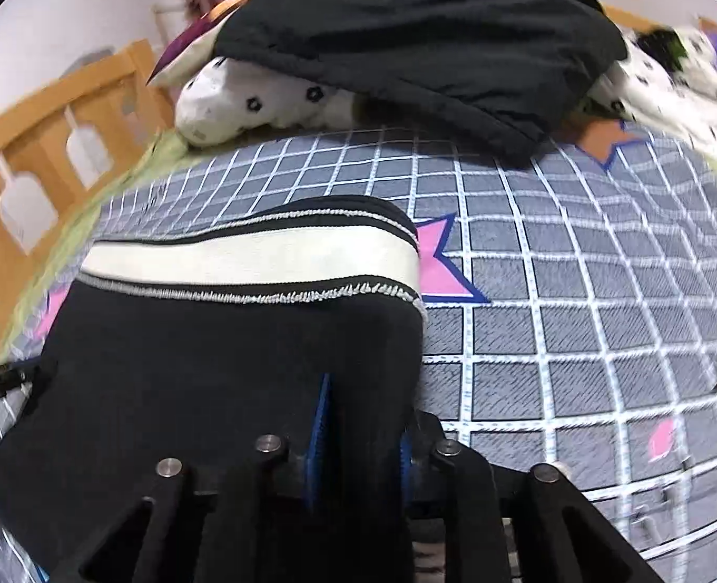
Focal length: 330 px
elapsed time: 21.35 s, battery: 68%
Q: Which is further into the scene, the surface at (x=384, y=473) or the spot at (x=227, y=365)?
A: spot at (x=227, y=365)
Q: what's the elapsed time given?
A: 21.35 s
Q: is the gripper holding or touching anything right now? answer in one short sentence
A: it's gripping a piece of black fabric with a white stripe.
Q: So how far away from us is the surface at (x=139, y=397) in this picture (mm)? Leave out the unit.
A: 138
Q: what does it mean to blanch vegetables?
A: boil them briefly, then cool them in ice water
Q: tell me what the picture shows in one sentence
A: a gripper is handling a black piece of fabric with a white band over a bed covered in a grey grid-patterned sheet with stars, with more fabric piled at the back.
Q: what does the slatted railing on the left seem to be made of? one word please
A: wood
